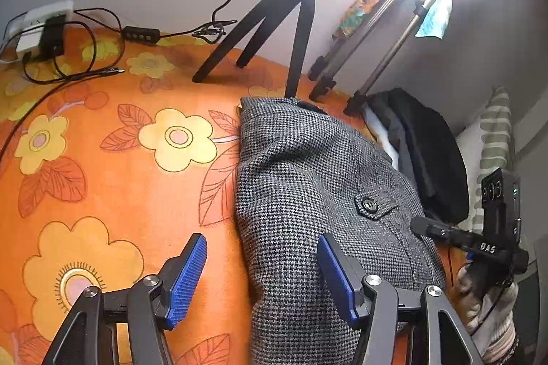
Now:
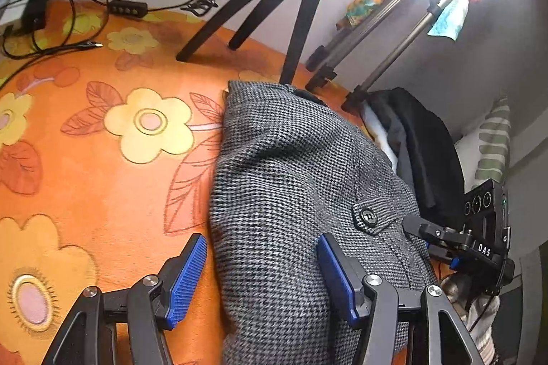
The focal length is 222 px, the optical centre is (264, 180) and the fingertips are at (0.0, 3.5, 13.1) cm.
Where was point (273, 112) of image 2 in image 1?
[281, 123]
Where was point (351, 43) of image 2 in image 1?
[347, 53]
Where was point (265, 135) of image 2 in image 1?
[276, 143]
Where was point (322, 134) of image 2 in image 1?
[324, 138]
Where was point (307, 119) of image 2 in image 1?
[310, 127]
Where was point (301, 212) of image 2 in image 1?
[310, 198]
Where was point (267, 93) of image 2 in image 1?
[275, 108]
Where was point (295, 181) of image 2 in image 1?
[303, 177]
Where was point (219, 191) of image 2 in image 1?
[242, 189]
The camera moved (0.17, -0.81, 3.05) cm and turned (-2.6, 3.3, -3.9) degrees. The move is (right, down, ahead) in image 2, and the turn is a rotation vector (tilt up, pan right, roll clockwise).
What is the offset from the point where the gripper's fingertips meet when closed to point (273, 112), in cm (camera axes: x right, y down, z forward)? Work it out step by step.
Match in image 1: (281, 123)
Lens distortion: small
Without the rotation = (281, 123) rotated by (2.6, -3.3, 3.9) degrees = (273, 113)
Disparity in y = 113 - 112 = 1 px, too small to triangulate
Depth ≈ 15.0 cm
Right of the camera ≈ 0.6 cm
Down from the camera ≈ -4.8 cm
Offset = (right, down, depth) - fingertips = (0.6, -4.8, 15.0) - (0.0, 3.5, 13.1) = (0.6, -8.3, 1.9) cm
Between the fingers? no
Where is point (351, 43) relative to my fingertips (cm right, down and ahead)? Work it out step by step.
Match in image 1: (347, 53)
Lens distortion: too large to triangulate
Depth ≈ 23.6 cm
Right of the camera ≈ 11.6 cm
Down from the camera ≈ -18.1 cm
Offset = (right, down, depth) - fingertips = (11.6, -18.1, 23.6) - (0.0, 3.5, 13.1) = (11.6, -21.6, 10.5) cm
Between the fingers? no
